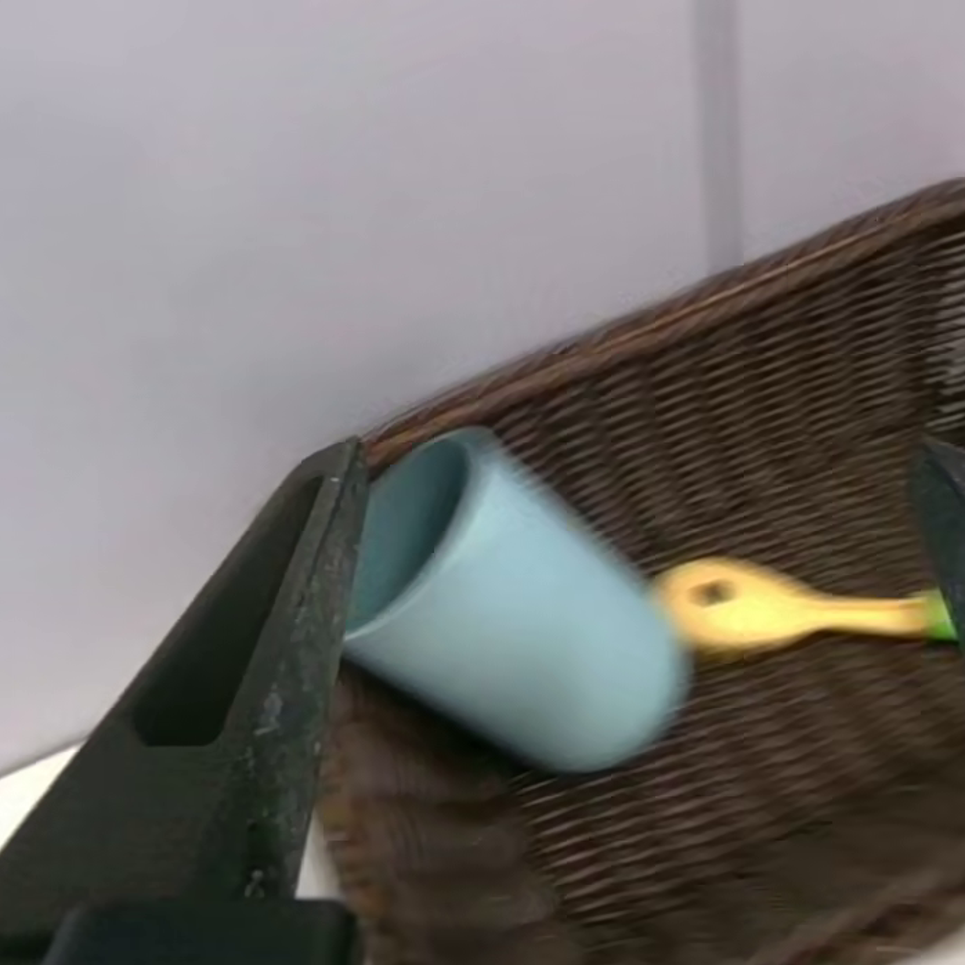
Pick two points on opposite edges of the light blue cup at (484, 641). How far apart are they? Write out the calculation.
Actual size ≈ 7.2 cm
Opposite edges: (426, 703), (591, 531)
Size in pixels = √((591 - 426)² + (703 - 531)²) = 238 px
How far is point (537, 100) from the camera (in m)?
0.23
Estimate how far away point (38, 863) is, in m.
0.06
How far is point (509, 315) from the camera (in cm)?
28.5
